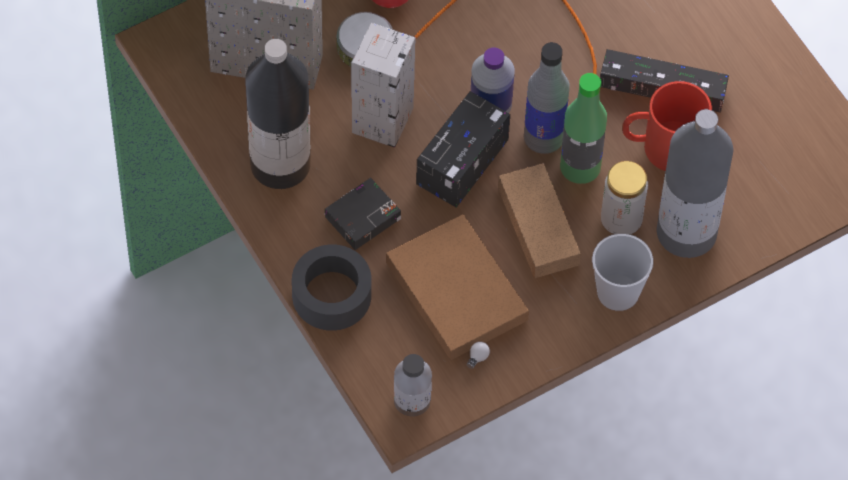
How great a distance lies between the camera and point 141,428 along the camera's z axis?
5466 mm

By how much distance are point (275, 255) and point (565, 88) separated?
47.9cm

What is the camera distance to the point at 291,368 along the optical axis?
5.525 metres

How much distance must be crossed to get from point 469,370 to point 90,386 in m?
1.043

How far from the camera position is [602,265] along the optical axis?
4.703 metres

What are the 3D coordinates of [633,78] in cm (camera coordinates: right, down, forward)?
(30.7, -23.7, 486.3)

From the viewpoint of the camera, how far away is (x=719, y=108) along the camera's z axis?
487.0cm

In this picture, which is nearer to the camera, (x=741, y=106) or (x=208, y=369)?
(x=741, y=106)

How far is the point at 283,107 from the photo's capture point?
460.8 centimetres

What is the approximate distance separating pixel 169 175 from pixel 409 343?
2.752 feet

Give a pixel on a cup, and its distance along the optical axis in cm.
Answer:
(621, 270), 473.1 cm

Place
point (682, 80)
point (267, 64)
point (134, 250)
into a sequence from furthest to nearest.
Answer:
point (134, 250), point (682, 80), point (267, 64)

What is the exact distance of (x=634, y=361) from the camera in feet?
18.185

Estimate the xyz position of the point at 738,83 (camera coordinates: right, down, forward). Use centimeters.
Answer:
(46.6, -23.2, 490.5)

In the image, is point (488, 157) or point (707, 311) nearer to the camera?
point (488, 157)

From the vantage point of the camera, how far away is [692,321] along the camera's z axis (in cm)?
558.2

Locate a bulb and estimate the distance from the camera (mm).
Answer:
(478, 354), 4652 mm

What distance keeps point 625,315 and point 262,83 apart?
0.617 m

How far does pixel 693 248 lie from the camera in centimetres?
473.6
